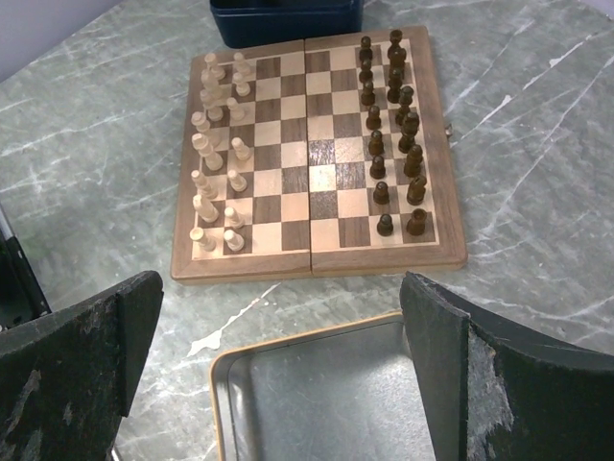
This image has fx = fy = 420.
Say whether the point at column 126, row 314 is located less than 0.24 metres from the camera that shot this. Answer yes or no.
Yes.
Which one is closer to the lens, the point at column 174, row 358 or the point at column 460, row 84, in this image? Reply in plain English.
The point at column 174, row 358 sits closer.
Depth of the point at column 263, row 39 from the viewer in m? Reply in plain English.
The camera is 0.513 metres from the point at column 263, row 39.
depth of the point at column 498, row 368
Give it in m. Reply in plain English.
The camera is 0.077 metres from the point at column 498, row 368.
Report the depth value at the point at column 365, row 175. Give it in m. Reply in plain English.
0.425 metres from the camera.
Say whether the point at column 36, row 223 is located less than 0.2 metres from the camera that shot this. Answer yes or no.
No.
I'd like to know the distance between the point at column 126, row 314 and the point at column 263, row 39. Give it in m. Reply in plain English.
I'd say 0.474 metres.
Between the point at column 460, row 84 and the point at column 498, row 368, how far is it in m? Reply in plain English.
Close to 0.465 metres.
